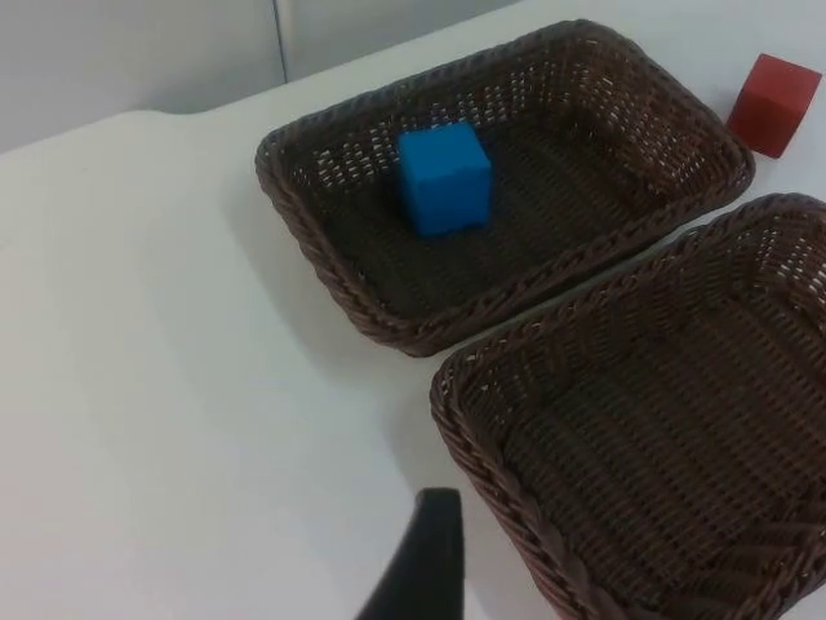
(1) Any idea how wide the blue cube @ [445, 164] is?
Solution: Best guess: 5.7 cm.
(2) Which has the larger depth value, the blue cube @ [445, 164] or the red cube @ [776, 97]?
Solution: The red cube is the farther one.
